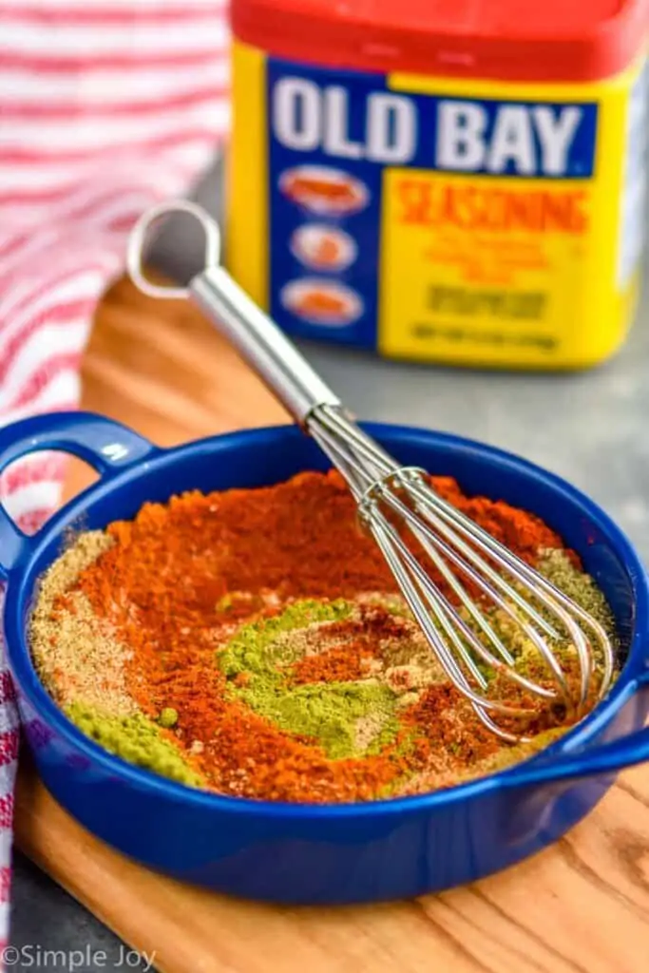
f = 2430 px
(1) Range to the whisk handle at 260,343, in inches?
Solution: 17.9 inches
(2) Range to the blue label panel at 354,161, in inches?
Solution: 19.5 inches
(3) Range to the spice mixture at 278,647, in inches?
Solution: 16.4 inches
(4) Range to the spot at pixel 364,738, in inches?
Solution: 15.4 inches
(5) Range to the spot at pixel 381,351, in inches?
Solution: 20.5 inches
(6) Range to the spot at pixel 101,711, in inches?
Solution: 15.4 inches
